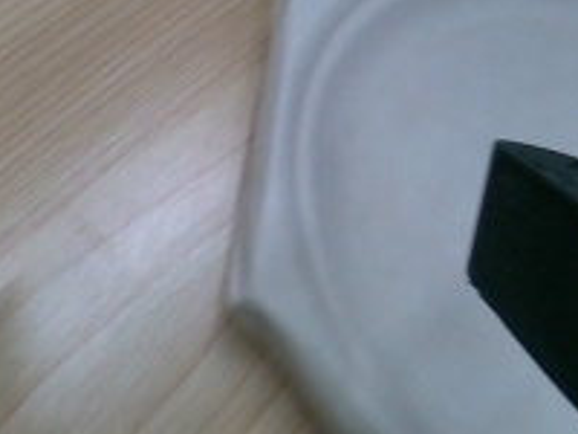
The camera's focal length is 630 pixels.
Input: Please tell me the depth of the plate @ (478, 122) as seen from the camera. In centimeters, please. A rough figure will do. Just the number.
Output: 16
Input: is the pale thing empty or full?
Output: the part in view looks empty
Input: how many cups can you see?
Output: none
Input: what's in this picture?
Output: a blurry close-up of a pale grey plate or tray with angled edges on a light wood-grain surface, with a dark gripper finger at the right.
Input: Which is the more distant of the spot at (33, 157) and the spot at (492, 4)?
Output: spot at (492, 4)
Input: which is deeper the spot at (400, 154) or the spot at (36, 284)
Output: spot at (400, 154)
